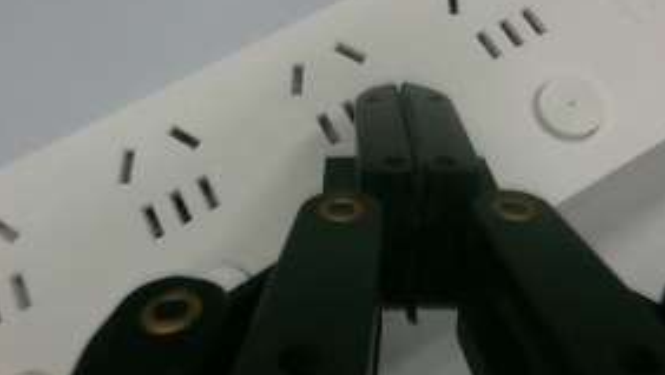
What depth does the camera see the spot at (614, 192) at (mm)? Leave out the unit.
135
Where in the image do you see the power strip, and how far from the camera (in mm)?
(251, 133), 116 mm
